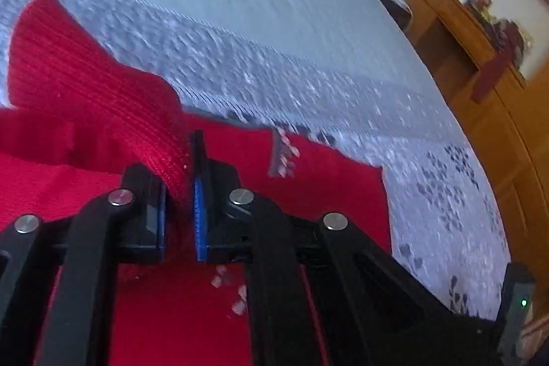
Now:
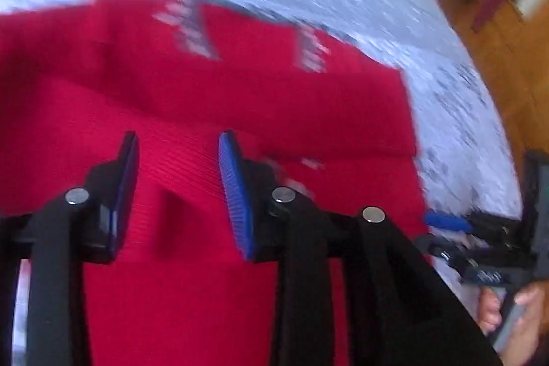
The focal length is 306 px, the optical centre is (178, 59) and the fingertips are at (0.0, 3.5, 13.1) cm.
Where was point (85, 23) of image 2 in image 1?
[57, 127]
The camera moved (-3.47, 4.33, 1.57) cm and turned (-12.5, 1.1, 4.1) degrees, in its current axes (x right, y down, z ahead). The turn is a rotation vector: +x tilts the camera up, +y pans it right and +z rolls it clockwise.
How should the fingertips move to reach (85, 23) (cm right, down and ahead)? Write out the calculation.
Same point in image 1: (57, 127)
Lens distortion: too large to triangulate
Depth ≈ 25.4 cm
Right of the camera ≈ -8.1 cm
Down from the camera ≈ -3.1 cm
From the fingertips = (right, down, depth) - fingertips = (-8.1, -3.1, 25.4) - (0.0, 3.5, 13.1) = (-8.1, -6.6, 12.3) cm
Is that point where the fingertips would close? no
